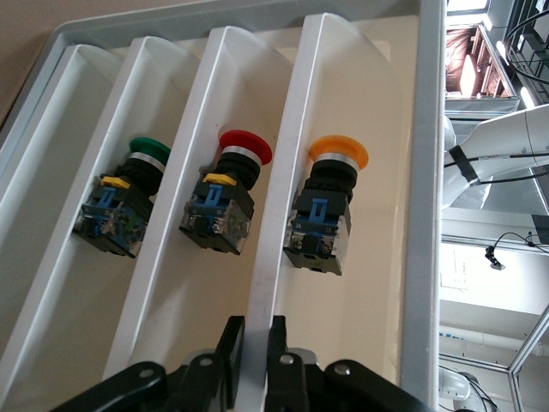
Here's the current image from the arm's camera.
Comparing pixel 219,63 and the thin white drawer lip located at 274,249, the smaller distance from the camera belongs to the thin white drawer lip located at 274,249.
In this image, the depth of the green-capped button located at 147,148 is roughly 23.2 centimetres.
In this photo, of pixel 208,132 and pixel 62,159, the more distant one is pixel 62,159.
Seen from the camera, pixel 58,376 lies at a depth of 18.9 centimetres.
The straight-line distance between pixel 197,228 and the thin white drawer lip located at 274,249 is 6.1 centimetres.
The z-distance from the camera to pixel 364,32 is 20.8 centimetres.
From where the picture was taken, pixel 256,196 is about 23.0 centimetres away.
